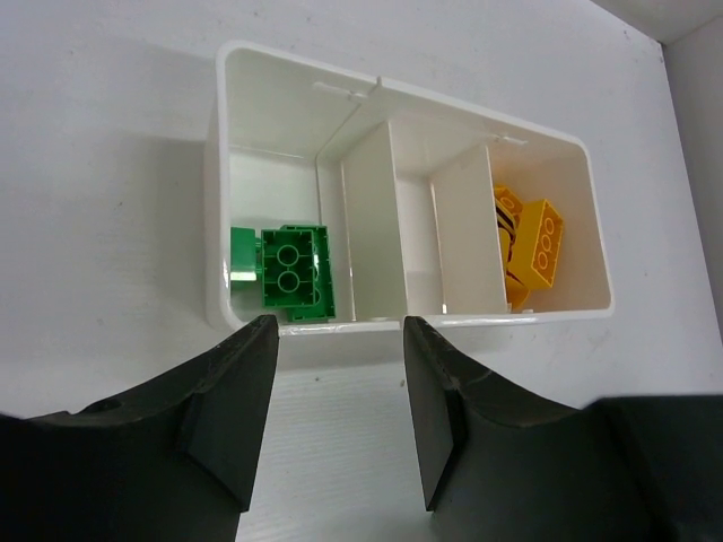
Query: How far away does pixel (240, 402) sit from the point where this was shot (cm)? Format: JSON
Result: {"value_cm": 10.2}
Query: I'd like the distance from the camera to pixel (325, 486). (Unit: cm) Format: JSON
Result: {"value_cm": 28.6}
Query: Give me the depth of pixel (145, 321). (Unit: cm) Format: JSON
Result: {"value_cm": 24.9}
Query: Give me the direct distance from pixel (327, 244) to pixel (325, 486). (Unit: cm) Format: JSON
Result: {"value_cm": 15.8}
